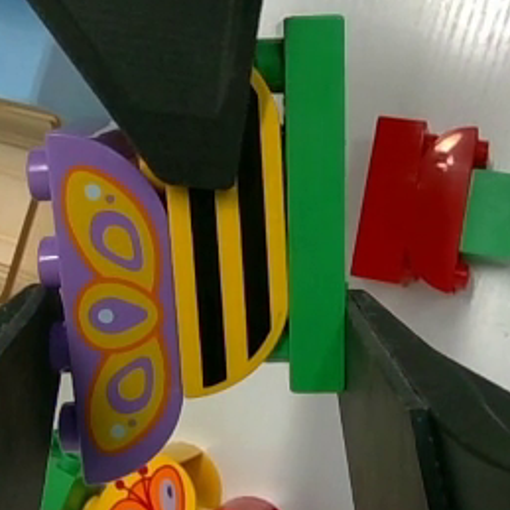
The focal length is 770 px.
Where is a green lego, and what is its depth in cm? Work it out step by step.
Pixel: (312, 40)
Edge pixels: (312, 16), (319, 390)
Size in the image = √((319 - 312)² + (390 - 16)²) = 374 px
Real size ≈ 6.3 cm
Distance from the camera = focal length · real size / size in the image = 770 · 6.3 / 374 = 13.0 cm
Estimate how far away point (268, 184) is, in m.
0.129
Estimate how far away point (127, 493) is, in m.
0.308
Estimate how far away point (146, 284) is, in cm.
13.0
